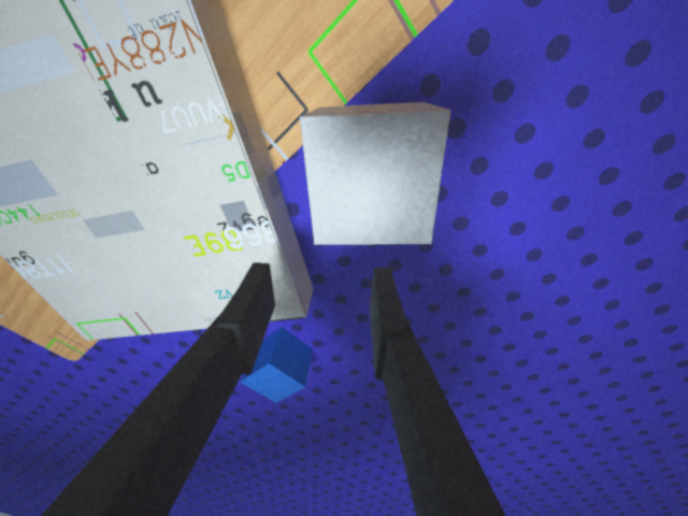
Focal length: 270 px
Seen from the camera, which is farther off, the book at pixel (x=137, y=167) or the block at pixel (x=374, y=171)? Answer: book
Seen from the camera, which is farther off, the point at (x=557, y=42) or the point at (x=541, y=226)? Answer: point at (x=541, y=226)
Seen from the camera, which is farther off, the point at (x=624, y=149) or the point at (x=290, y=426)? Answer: point at (x=290, y=426)
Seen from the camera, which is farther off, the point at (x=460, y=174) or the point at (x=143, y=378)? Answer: point at (x=143, y=378)
